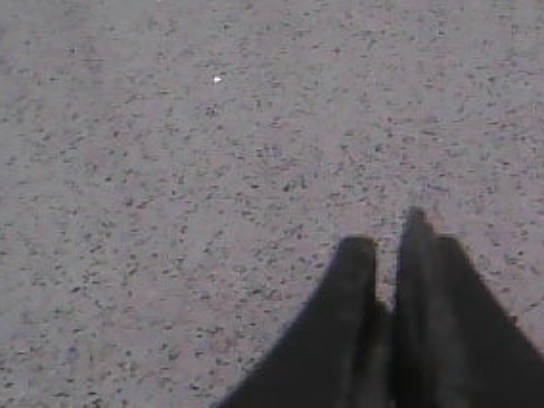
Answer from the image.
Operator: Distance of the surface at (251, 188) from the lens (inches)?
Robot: 15.8 inches.
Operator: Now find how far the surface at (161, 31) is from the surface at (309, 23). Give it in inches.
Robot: 3.2 inches.
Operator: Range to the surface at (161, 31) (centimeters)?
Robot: 52.2 centimeters.
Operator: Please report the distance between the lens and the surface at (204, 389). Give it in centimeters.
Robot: 32.3 centimeters.
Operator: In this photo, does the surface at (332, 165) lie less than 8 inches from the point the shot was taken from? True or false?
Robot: False.
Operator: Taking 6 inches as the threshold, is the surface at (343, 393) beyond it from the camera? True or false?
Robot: False.
